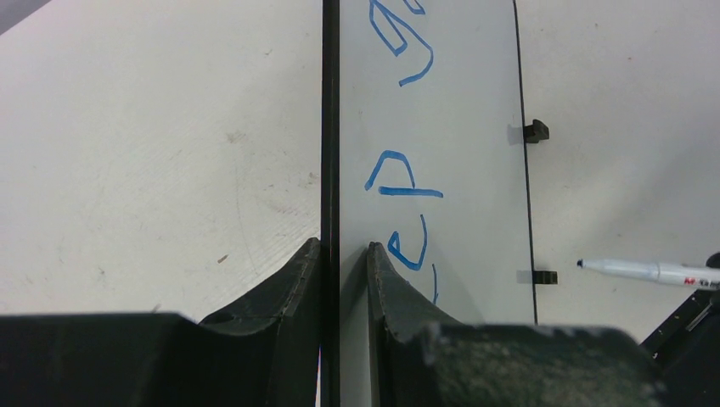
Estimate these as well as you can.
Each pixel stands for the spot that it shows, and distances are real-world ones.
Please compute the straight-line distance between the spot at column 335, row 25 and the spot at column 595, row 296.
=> ~383 millimetres
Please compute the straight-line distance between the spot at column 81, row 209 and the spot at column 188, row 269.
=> ~132 millimetres
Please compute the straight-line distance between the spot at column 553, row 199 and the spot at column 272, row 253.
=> ~302 millimetres
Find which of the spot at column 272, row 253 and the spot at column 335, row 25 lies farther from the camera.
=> the spot at column 272, row 253
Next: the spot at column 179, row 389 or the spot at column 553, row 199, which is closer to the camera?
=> the spot at column 179, row 389
